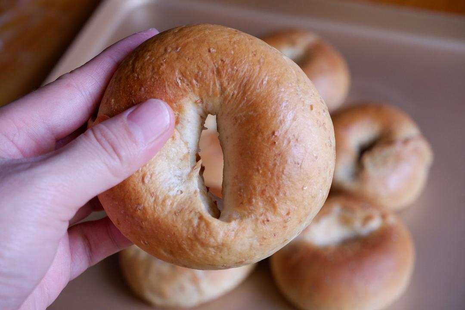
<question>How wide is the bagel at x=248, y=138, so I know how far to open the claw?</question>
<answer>Approximately 10.1 cm.</answer>
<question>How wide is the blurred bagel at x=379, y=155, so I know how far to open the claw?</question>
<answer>Approximately 8.2 cm.</answer>
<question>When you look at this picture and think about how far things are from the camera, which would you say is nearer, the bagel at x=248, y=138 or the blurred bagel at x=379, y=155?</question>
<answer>The bagel.</answer>
